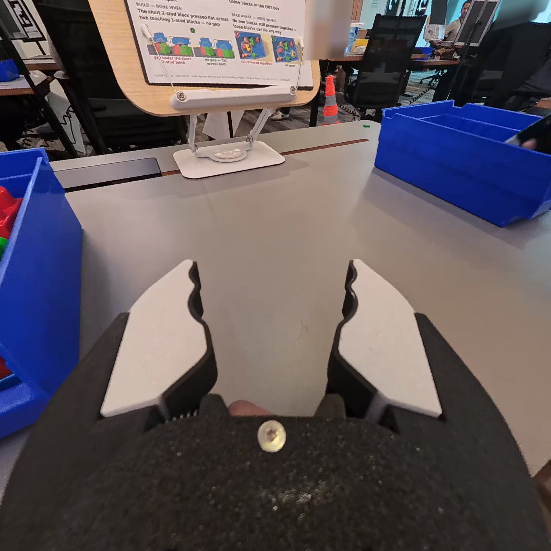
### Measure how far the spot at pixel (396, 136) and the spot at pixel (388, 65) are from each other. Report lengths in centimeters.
~264.8 cm

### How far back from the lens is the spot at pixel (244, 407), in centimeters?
~17.2 cm

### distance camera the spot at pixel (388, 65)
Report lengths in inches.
~87.2 in

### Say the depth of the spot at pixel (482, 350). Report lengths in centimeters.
~21.1 cm

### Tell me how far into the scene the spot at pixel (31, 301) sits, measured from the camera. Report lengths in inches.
~6.0 in

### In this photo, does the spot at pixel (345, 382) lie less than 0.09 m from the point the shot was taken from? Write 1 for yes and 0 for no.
1

